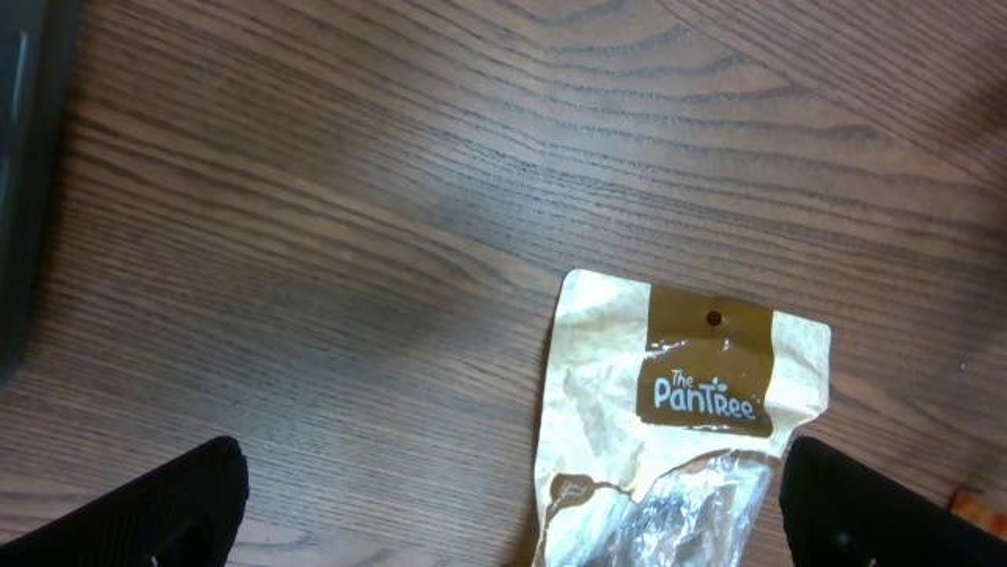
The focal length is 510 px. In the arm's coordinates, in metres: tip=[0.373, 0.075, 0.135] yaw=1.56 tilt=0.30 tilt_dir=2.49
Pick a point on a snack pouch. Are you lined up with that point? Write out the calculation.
Snack pouch: pixel (686, 372)
Where the gripper would land: (444, 292)
Offset right in the image ≈ 0.120 m
Offset up in the image ≈ -0.043 m
Image right, in the arm's axes = (cos(yaw), sin(yaw)) = (cos(1.56), sin(1.56)) = (0.011, 1.000)
Image up, in the arm's axes = (-sin(yaw), cos(yaw)) = (-1.000, 0.011)
Move = offset right * image right + offset up * image up = 0.120 * (0.011, 1.000) + (-0.043) * (-1.000, 0.011) = (0.044, 0.120) m
Target = tip + move = (0.373, 0.075) + (0.044, 0.120) = (0.417, 0.195) m
Distance to move = sqrt(0.044^2 + 0.120^2) = 0.128 m
Lined up (within 0.02 m)? 0.128 >= 0.02, so no
